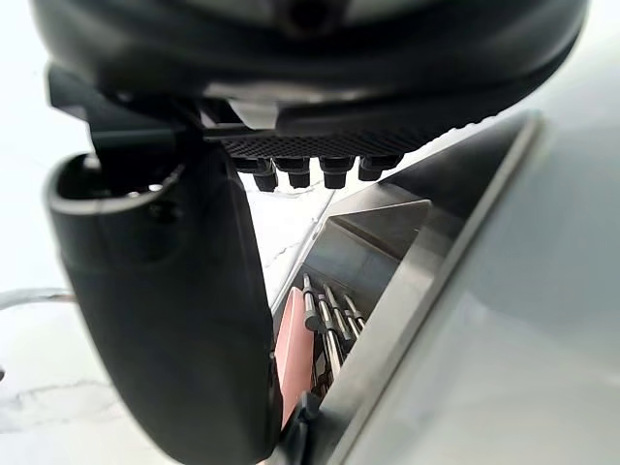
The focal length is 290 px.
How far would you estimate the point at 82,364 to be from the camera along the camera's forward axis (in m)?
0.517

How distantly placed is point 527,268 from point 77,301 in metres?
0.073

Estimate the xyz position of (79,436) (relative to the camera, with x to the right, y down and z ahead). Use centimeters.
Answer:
(-43.0, 36.6, 52.6)

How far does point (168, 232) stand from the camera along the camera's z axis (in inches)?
1.89

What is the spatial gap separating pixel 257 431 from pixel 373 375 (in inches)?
1.36

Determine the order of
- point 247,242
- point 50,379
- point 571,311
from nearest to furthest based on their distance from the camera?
point 571,311 < point 247,242 < point 50,379

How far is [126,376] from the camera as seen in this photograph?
55 millimetres

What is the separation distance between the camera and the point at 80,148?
477mm

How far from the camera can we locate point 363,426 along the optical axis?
6.1 centimetres

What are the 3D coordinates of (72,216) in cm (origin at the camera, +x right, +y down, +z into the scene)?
(-3.6, -0.3, 4.4)

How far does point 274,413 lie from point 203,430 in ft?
0.062

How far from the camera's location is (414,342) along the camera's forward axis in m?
0.057

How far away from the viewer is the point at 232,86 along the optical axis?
0.049m

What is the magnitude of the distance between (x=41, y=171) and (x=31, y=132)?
0.197ft

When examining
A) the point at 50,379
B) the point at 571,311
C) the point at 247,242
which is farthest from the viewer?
the point at 50,379

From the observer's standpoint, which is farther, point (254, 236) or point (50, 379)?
point (50, 379)

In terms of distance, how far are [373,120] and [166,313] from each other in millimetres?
54

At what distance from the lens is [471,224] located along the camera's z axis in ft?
0.185

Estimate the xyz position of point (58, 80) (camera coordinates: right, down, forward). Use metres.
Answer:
(-0.043, -0.026, 0.049)

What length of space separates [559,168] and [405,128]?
0.092ft

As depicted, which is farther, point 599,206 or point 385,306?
point 385,306

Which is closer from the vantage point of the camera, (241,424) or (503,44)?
(503,44)

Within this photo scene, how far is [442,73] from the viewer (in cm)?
4.9
